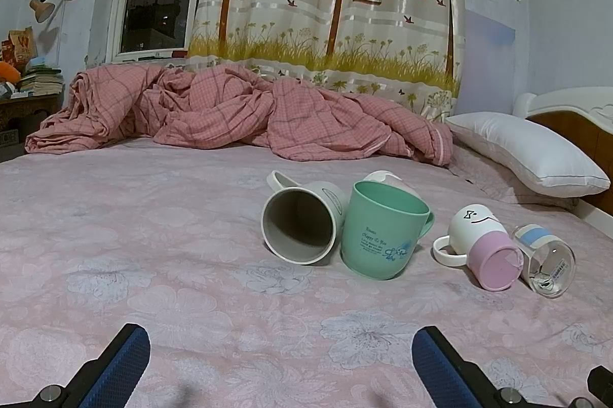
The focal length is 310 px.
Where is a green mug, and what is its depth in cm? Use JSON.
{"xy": [385, 221], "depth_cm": 28.9}
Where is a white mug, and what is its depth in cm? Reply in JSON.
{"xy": [304, 216], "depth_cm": 39.0}
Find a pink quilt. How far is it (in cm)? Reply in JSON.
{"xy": [217, 107], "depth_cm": 89.0}
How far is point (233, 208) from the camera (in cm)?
45.0
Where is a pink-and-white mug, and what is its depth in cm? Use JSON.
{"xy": [481, 244], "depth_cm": 30.0}
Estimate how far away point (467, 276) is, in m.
0.32
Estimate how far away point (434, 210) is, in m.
0.55
